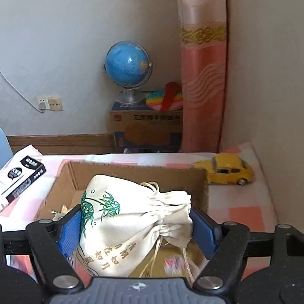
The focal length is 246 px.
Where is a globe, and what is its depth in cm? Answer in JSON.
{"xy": [128, 64], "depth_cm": 97.6}
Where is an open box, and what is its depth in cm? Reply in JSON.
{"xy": [134, 172], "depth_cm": 38.3}
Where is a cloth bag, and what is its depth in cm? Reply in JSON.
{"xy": [138, 225], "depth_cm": 12.3}
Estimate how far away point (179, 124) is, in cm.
106.0
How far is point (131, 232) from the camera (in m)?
0.123
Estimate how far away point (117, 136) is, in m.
1.154
